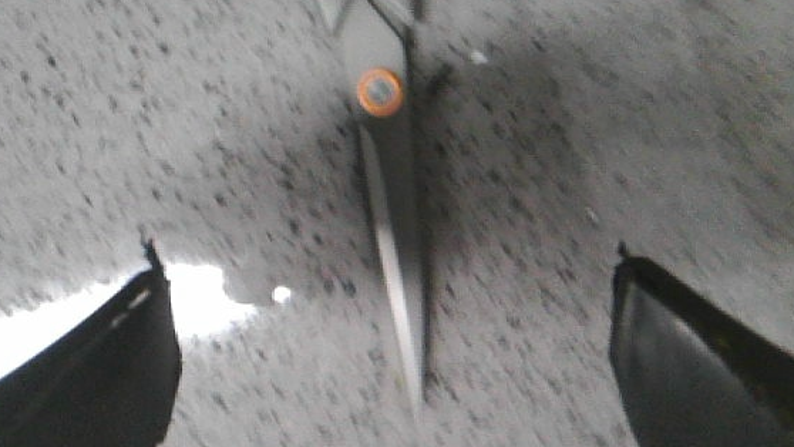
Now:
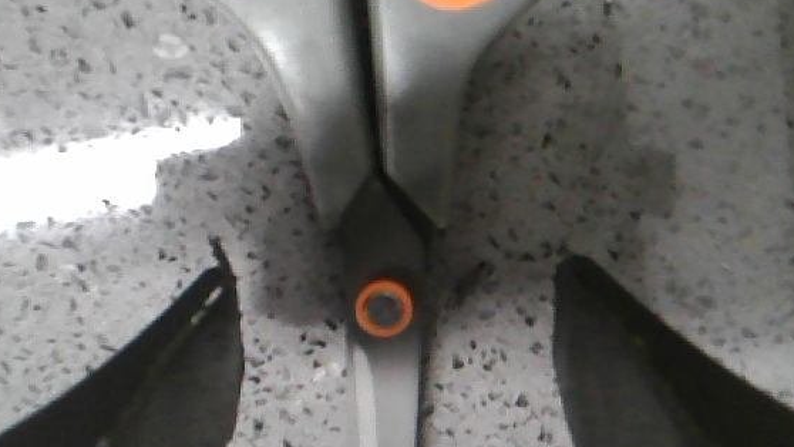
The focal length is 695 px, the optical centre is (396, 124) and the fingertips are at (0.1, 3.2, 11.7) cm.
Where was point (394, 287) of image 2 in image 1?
[384, 72]
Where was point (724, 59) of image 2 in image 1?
out of view
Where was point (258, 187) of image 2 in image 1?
[275, 24]
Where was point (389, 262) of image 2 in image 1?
[378, 57]
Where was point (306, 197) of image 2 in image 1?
[311, 27]
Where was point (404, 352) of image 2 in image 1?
[398, 127]
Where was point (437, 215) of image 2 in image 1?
[408, 19]
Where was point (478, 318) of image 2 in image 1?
[450, 109]
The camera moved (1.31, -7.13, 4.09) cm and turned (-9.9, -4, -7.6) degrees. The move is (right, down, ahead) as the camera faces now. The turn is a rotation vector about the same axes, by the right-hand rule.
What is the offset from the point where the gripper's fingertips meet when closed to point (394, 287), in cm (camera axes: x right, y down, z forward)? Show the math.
Match in image 1: (384, 72)
Lens distortion: small
With the camera's turn undone = (384, 72) rotated by (9.9, 4, 7.6) degrees = (448, -49)
Shift in y = -49 − 287 = -336 px
Pixels from centre = -49 − 124 = -173 px
Depth = (focal length × move down − pixels from centre × move ahead) ÷ shift = (695 × (-7.13) − (-173) × 4.09) ÷ (-336) = (-4955.35 − (-707.57)) ÷ (-336) = -4247.78 ÷ (-336) = 12.6 cm
Right of the camera = (x − centre x) × depth ÷ focal length = (394 − 396) × 12.6 ÷ 695 = 0.0 cm
Down from the camera = (y − centre y) × depth ÷ focal length = (287 − 124) × 12.6 ÷ 695 = 3.0 cm
Offset = (right, down, depth) − fingertips = (0.0, 3.0, 12.6) − (0.1, 3.2, 11.7) = (-0.1, -0.2, 0.9) cm
Between the fingers? maybe
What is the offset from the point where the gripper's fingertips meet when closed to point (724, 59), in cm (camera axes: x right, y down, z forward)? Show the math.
Match in image 1: out of view, so can't triangulate
Estimated depth ≈ 12.6 cm
Right of the camera = (x − centre x) × depth ÷ focal length = (724 − 396) × 12.6 ÷ 695 = 5.9 cm
Down from the camera = (y − centre y) × depth ÷ focal length = (59 − 124) × 12.6 ÷ 695 = -1.2 cm
Offset = (right, down, depth) − fingertips = (5.9, -1.2, 12.6) − (0.1, 3.2, 11.7) = (5.8, -4.4, 0.9) cm
Between the fingers? no
